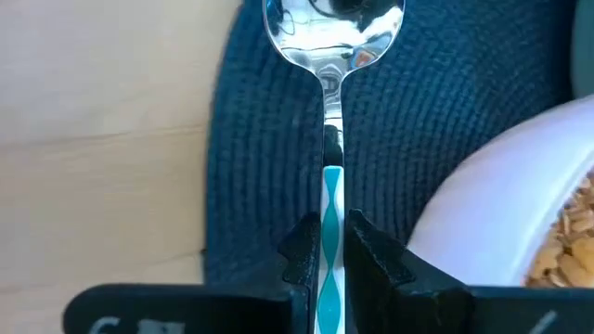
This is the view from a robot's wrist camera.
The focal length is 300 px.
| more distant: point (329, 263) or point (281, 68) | Point (281, 68). |
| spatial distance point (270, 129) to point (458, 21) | 4.0 inches. |
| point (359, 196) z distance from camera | 4.9 inches. |
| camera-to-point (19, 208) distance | 3.9 inches. |
